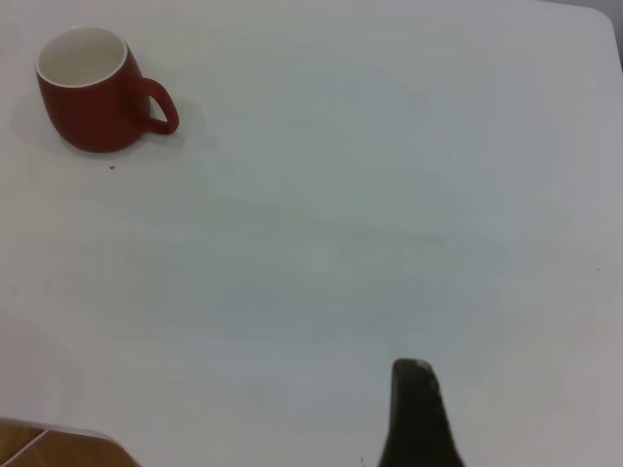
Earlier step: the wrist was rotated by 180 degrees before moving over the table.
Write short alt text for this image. A dark red mug on a mostly bare, pale tabletop, seen from above.
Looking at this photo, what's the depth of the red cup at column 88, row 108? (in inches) About 20.7 in
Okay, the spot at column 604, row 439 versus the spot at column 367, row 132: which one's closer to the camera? The spot at column 604, row 439
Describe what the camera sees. A dark red mug with a pale interior stands on a plain, pale surface near the upper left, its handle pointing right. A dark object, likely part of the gripper, pokes in at the bottom edge, and a brown surface shows in the lower left corner. The rest of the pale surface is mostly empty, with a few small dark specks.
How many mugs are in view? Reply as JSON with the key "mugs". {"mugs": 1}
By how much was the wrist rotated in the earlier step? 180 degrees
